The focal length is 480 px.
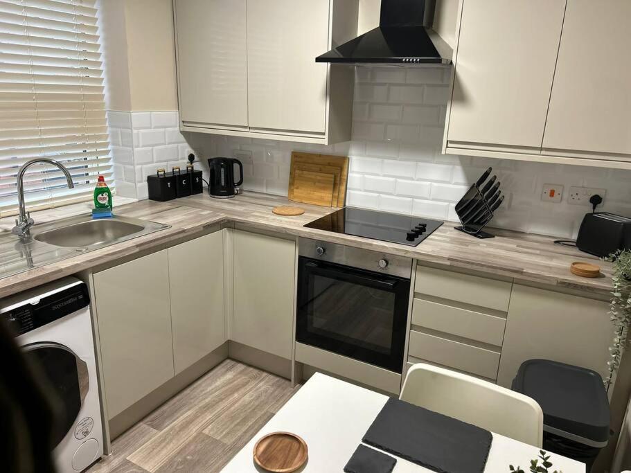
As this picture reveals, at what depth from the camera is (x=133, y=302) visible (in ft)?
7.02

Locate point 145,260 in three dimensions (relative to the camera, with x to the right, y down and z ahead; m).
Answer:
(-0.77, 0.11, 2.16)

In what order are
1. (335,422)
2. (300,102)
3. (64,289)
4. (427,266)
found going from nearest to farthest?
(335,422) → (64,289) → (427,266) → (300,102)

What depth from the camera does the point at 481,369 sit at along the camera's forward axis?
83.7 inches

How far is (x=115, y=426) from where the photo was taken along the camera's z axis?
224 centimetres

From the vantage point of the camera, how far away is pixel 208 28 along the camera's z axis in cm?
273

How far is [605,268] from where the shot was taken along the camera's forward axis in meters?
1.99

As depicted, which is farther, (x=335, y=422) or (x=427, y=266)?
(x=427, y=266)

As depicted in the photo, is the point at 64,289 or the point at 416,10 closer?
the point at 64,289

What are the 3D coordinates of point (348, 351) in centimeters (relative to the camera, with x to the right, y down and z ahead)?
(17, 59, 247)

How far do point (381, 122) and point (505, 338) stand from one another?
4.35ft

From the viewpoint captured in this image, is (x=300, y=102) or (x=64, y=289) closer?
(x=64, y=289)

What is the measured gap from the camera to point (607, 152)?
1.93 meters

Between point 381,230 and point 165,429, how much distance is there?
145 cm

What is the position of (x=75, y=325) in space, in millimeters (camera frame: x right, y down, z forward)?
(-928, 342, 1847)

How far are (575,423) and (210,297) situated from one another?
180 cm

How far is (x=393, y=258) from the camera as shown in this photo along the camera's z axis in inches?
86.6

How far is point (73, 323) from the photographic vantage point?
6.03 ft

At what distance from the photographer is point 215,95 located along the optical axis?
2809mm

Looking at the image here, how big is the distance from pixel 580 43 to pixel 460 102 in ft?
1.65

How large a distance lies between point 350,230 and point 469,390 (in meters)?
1.12

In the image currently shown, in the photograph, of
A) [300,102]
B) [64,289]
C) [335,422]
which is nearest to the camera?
[335,422]

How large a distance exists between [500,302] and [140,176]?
2079 millimetres
